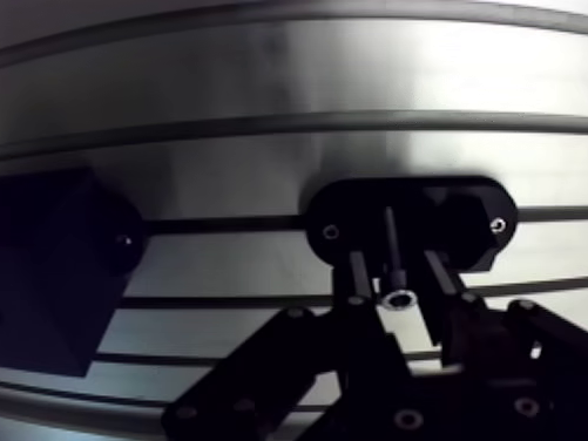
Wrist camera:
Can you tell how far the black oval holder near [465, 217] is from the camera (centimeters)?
19.0 centimeters
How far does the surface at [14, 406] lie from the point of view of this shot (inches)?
12.6 inches
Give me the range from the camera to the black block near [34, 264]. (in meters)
0.155 meters
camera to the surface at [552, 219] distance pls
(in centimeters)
21.3 centimeters
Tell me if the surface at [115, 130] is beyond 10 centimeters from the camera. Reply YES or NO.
YES
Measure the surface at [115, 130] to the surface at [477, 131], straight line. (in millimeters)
170 millimeters
